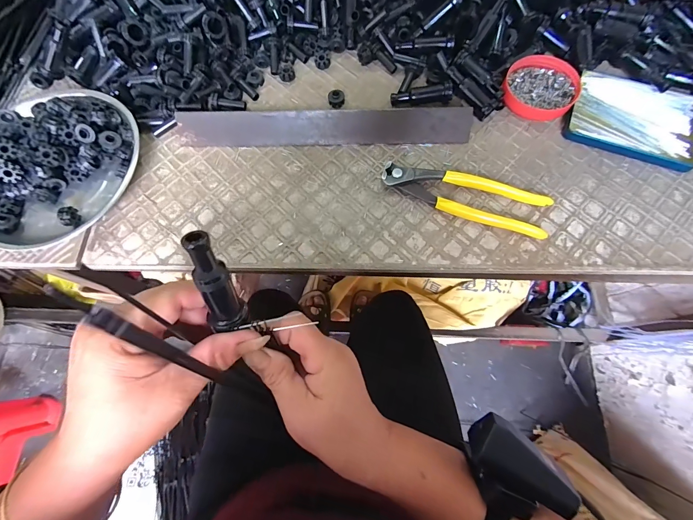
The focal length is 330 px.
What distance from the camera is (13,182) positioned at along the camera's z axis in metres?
0.338

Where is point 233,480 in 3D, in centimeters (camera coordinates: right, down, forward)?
(-13.5, 26.3, 39.5)

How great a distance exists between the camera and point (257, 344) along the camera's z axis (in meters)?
0.201

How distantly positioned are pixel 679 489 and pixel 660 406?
0.173 metres

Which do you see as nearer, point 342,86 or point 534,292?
point 342,86

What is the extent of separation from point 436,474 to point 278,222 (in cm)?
25.3

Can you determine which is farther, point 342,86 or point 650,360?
point 650,360

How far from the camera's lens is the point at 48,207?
349 mm

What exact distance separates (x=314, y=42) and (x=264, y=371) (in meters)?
0.391

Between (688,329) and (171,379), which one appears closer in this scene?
(171,379)

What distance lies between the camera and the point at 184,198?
352mm

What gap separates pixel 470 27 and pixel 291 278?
0.893 m

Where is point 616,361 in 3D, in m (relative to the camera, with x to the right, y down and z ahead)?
(0.768, 0.288, 0.943)

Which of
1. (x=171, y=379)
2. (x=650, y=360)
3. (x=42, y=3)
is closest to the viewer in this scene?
(x=171, y=379)

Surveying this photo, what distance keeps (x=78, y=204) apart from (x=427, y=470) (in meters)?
0.416

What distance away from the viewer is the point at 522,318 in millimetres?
1035

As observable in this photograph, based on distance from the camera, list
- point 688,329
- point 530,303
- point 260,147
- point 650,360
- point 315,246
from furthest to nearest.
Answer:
point 530,303
point 650,360
point 688,329
point 260,147
point 315,246

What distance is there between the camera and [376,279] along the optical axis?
968mm

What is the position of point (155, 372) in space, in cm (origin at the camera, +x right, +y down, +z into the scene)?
(-10.3, 6.1, 17.9)

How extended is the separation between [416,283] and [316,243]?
0.735 metres

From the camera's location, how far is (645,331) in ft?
2.756

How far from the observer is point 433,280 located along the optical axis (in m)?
1.016

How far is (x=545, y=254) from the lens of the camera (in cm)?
32.0
